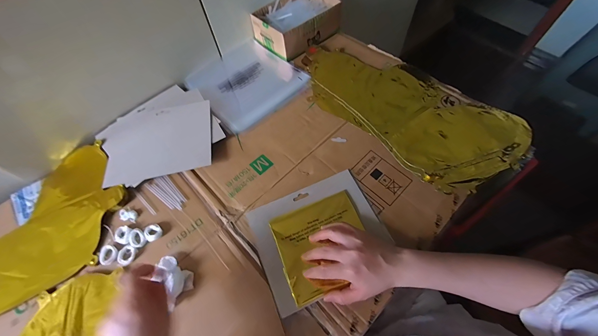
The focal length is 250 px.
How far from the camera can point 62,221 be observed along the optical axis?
1.411 feet

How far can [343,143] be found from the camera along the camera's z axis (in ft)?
1.584

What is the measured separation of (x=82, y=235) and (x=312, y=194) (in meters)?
0.385

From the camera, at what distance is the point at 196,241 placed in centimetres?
40.7

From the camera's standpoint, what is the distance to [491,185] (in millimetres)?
749

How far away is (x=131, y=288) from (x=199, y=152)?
0.875 feet

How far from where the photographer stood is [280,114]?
20.88 inches

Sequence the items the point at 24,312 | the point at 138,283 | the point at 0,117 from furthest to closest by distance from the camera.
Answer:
the point at 0,117 → the point at 24,312 → the point at 138,283

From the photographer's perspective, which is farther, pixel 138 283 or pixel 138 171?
pixel 138 171

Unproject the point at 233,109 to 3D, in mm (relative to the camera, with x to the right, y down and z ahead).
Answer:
(-140, -124, 539)

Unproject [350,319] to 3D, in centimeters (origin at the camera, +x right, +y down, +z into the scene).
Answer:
(7.2, 21.0, 35.1)

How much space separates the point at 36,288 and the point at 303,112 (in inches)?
20.67

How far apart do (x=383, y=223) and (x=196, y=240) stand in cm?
30.2

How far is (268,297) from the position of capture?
0.362 metres

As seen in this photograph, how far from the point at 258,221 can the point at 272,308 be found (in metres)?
0.128

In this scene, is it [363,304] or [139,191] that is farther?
[139,191]

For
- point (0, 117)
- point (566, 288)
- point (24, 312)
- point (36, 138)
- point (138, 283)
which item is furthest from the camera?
point (36, 138)

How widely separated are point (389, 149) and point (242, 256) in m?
0.318

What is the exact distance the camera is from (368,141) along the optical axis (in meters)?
0.484

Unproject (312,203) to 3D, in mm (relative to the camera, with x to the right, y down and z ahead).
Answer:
(23, 59, 426)

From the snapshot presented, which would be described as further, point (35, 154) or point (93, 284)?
point (35, 154)

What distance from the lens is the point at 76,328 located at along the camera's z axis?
0.349 m

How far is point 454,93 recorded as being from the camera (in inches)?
21.34
